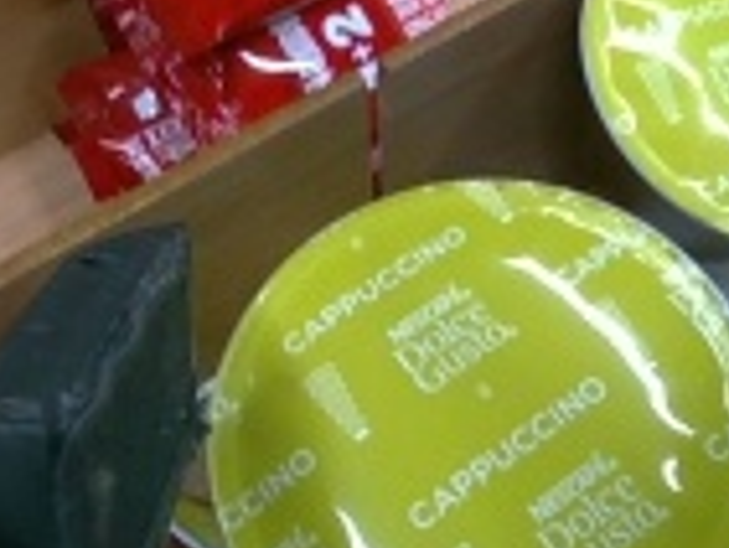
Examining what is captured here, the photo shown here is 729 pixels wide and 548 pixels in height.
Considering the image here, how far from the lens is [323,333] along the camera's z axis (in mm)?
100

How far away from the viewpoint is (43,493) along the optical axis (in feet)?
0.225

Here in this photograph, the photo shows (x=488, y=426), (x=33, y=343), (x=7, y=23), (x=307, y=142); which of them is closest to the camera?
(x=33, y=343)

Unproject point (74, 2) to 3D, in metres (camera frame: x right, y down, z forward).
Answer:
(-0.050, -0.047, 0.194)

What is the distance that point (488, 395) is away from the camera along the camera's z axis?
0.349 feet

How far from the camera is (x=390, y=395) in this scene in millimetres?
107

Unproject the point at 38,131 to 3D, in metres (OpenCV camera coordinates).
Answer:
(-0.061, -0.027, 0.213)

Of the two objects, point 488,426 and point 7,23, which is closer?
point 488,426

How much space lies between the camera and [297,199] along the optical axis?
0.146 m

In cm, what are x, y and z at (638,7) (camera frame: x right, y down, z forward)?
(3.5, -3.4, 13.9)

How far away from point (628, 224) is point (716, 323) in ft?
0.039

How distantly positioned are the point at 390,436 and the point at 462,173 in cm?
6.8

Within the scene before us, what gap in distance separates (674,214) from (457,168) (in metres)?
0.037

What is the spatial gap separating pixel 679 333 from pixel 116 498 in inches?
1.81

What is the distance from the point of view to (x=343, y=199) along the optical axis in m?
0.153

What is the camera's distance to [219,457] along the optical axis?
89mm

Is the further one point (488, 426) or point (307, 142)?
point (307, 142)

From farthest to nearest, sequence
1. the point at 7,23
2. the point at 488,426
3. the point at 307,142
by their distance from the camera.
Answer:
the point at 7,23 > the point at 307,142 > the point at 488,426

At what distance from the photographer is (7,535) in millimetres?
70

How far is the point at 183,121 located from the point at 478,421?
0.288ft

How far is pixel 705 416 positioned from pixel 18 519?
52 millimetres

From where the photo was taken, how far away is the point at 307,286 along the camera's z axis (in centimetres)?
10.4
